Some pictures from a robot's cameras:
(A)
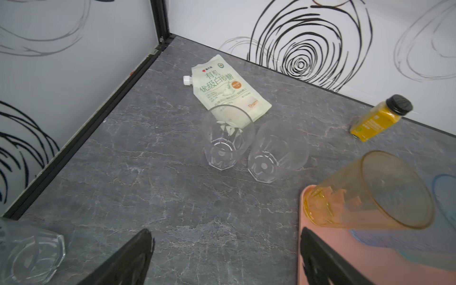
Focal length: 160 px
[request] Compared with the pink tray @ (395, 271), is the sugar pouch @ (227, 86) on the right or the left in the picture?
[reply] left
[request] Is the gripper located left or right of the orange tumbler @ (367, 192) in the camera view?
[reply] left
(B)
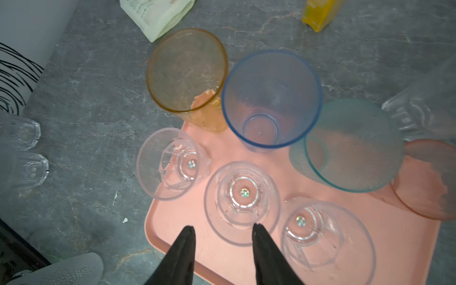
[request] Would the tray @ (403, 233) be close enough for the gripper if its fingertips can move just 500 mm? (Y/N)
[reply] Y
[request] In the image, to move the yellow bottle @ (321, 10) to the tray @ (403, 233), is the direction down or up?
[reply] down
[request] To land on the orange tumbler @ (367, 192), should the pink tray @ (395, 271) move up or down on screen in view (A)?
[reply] up
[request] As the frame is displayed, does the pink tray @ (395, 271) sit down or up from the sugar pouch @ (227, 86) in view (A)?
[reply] down
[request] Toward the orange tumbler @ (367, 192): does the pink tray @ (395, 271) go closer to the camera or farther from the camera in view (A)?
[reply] closer
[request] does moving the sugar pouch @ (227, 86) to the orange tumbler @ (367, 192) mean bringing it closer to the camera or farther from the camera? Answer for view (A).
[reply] closer
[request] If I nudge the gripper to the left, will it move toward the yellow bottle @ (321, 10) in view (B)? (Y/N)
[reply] N
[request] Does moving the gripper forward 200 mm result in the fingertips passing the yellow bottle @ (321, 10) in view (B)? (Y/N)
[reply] N
